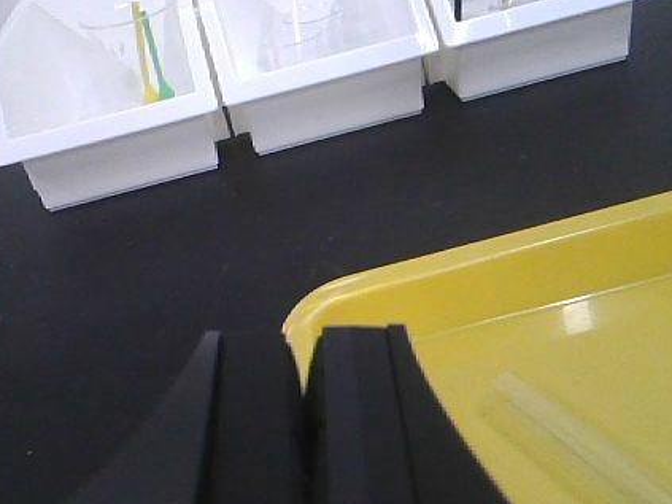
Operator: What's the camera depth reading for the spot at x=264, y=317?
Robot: approx. 16.4 in
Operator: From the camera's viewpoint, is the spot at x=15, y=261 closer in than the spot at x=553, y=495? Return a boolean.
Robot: false
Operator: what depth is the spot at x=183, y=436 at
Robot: approx. 3.4 in
